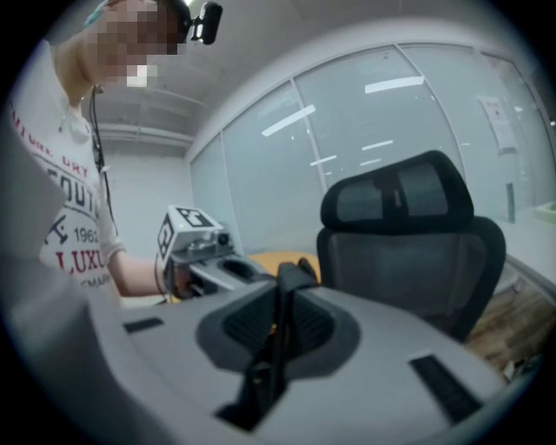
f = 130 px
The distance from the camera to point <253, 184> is one hundred twenty-eight centimetres.
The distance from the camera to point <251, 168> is one hundred twenty-seven centimetres.
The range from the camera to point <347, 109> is seventy-five centimetres.
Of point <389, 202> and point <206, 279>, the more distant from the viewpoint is point <389, 202>.
